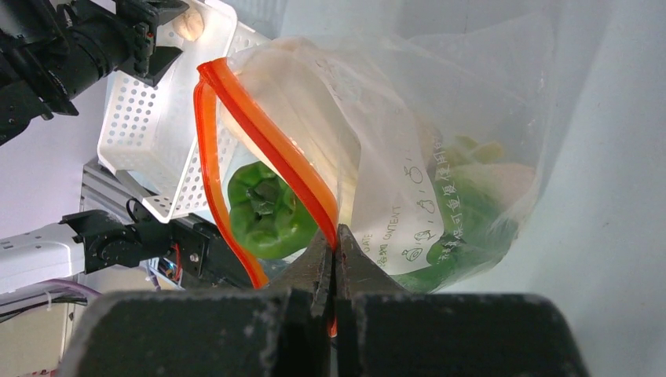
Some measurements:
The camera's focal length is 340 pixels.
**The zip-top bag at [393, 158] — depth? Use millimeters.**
Estimated at 168 millimeters.

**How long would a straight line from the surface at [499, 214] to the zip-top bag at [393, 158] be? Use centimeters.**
About 18.7 centimeters apart.

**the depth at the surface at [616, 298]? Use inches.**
11.4 inches or so.

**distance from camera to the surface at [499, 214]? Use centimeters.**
Around 30.5 centimeters.

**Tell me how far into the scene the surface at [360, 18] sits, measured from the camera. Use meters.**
It's 0.395 meters away.

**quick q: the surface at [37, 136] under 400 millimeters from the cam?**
no

